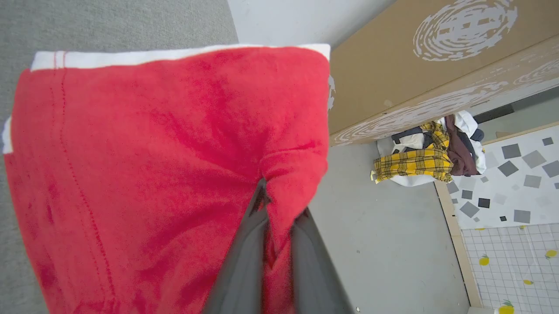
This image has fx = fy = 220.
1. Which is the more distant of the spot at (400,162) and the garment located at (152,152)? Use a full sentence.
Ranking the spot at (400,162) and the garment located at (152,152) by depth, the farther comes out as the spot at (400,162).
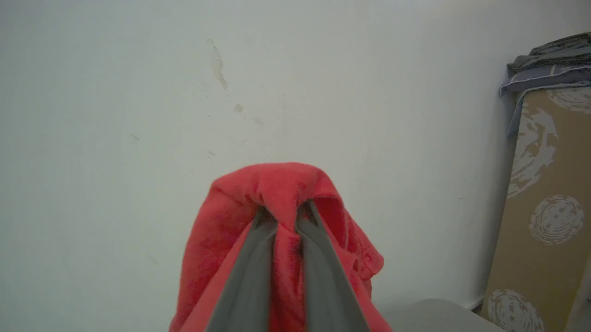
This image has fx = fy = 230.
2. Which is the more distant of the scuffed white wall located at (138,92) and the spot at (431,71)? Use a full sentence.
Ranking the scuffed white wall located at (138,92) and the spot at (431,71) by depth, the farther comes out as the spot at (431,71).
